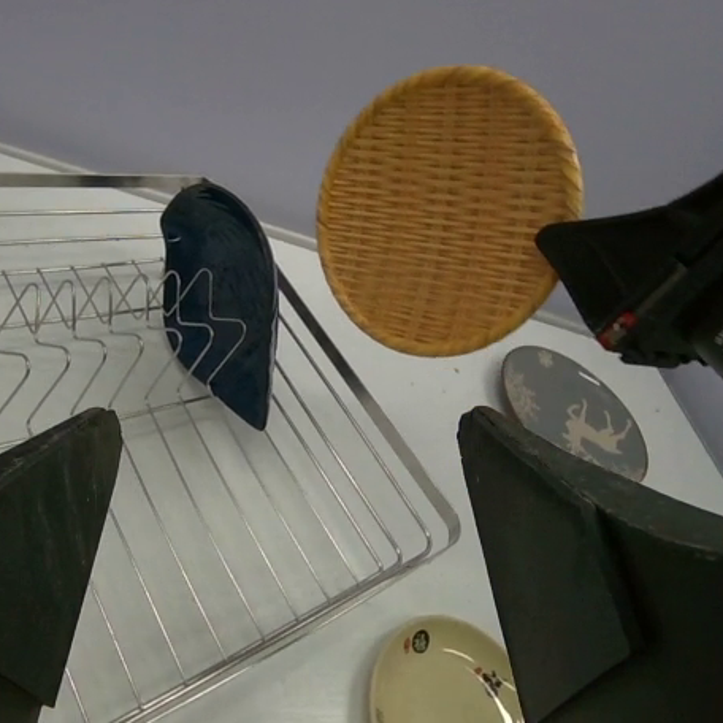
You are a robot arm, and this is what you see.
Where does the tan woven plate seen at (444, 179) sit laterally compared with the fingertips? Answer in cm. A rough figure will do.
right: 8 centimetres
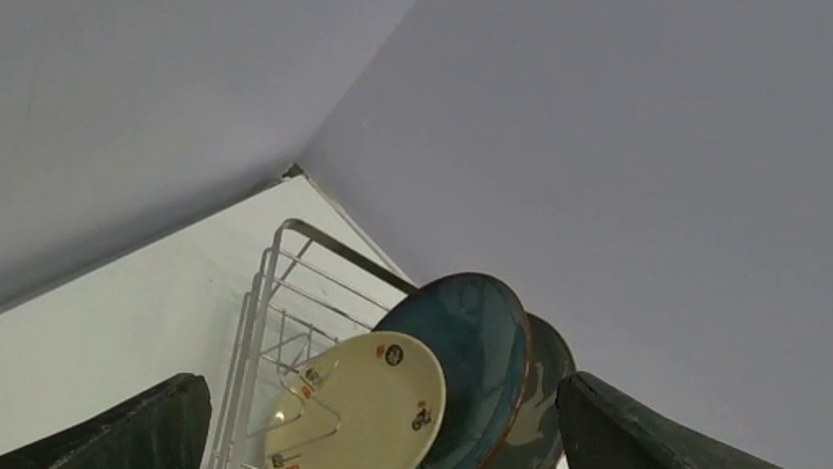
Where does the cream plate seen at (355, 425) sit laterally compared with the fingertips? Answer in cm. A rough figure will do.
left: 3 centimetres
